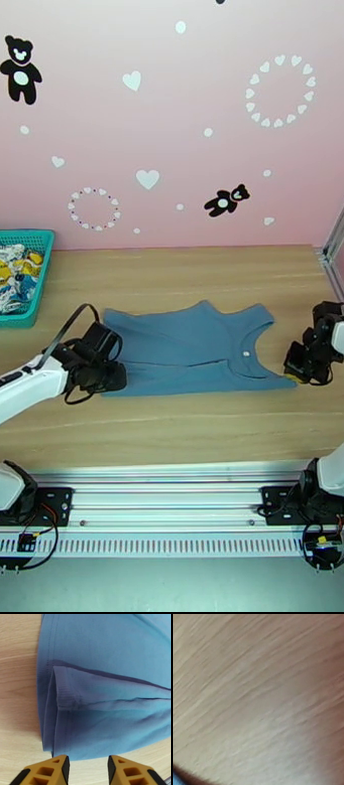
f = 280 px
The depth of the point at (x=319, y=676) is 7.9 centimetres.
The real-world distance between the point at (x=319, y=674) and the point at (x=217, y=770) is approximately 6.3 centimetres.
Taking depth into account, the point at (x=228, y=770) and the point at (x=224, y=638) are 5.4 centimetres apart.
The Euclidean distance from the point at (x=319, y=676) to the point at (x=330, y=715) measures 1.3 centimetres.
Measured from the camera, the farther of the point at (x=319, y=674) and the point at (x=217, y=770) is the point at (x=217, y=770).
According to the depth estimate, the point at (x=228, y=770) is 11.3 centimetres from the camera.
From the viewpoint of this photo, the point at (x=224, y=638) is 8.7 centimetres away.
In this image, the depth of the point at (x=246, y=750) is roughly 10.3 centimetres.
